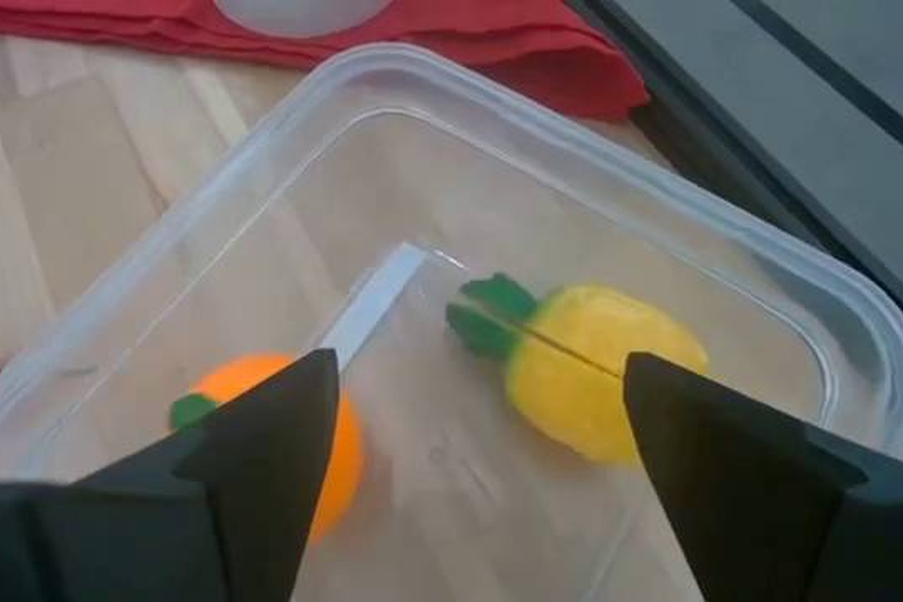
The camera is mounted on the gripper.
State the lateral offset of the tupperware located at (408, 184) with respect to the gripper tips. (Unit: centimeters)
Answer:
Looks like 1.9 cm to the left.
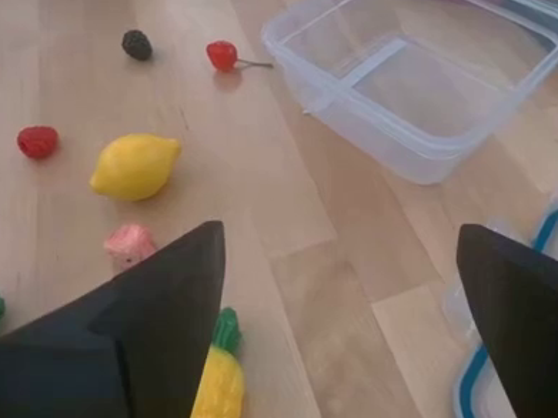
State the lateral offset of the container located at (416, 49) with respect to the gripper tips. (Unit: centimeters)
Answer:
Looks like 8.9 cm to the right.
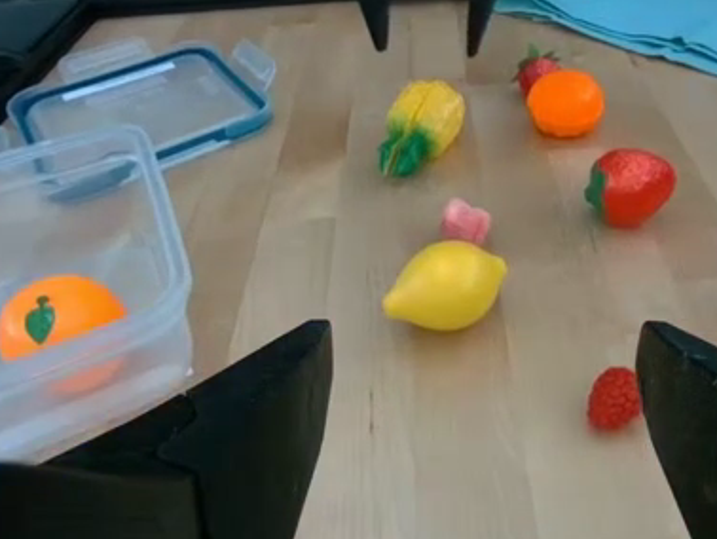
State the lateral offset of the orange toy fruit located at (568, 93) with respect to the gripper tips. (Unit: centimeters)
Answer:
Looks like 8.1 cm to the right.
